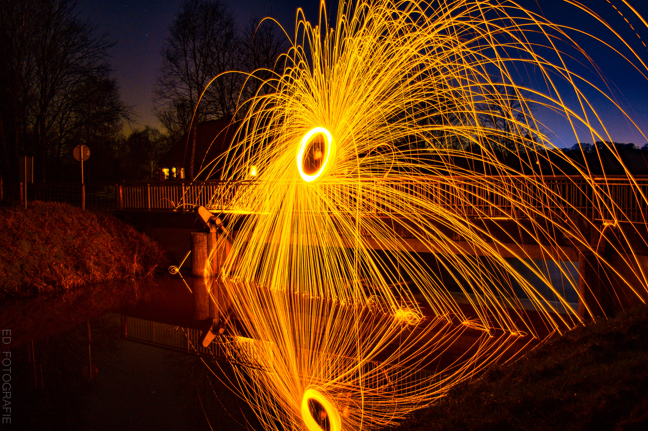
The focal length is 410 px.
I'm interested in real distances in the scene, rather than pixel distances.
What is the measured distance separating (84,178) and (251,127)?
1385 centimetres

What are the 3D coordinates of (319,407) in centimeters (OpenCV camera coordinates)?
(-5, 211, 453)

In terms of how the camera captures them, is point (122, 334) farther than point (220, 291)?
No

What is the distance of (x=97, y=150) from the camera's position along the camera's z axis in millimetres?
29297

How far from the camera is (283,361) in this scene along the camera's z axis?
5.90 meters

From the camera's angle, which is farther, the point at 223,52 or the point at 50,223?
the point at 223,52

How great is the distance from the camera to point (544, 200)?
438 inches

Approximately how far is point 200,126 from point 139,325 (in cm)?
2598

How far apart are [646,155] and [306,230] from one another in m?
14.3

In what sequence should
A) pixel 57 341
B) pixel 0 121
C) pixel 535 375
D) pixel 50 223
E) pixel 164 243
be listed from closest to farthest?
pixel 535 375 → pixel 57 341 → pixel 50 223 → pixel 164 243 → pixel 0 121

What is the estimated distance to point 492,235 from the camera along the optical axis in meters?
9.53

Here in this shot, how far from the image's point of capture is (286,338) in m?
7.02

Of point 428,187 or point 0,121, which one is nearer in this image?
point 428,187

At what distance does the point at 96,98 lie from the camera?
2534 cm

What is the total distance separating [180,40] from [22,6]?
774 cm

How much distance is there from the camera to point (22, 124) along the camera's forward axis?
23406 mm

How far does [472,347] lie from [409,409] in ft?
8.67

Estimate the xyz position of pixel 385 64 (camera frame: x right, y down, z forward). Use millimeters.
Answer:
(1106, -2738, 7441)

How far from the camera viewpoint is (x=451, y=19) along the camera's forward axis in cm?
639

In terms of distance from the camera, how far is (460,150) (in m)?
7.39

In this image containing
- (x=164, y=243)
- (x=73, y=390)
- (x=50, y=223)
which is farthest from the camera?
(x=164, y=243)

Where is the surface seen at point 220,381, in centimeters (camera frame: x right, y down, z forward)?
(-133, 213, 529)

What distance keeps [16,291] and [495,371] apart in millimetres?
10836
